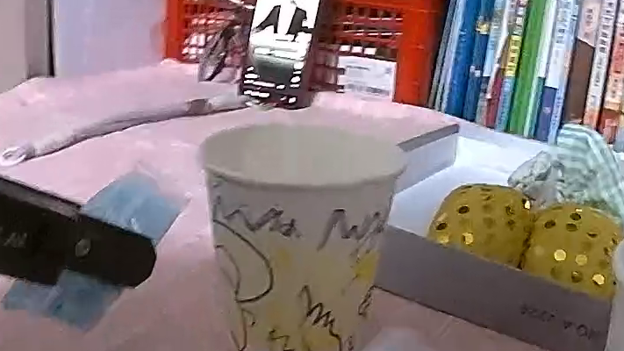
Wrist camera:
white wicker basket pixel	can't see any white wicker basket
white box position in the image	(x=480, y=287)
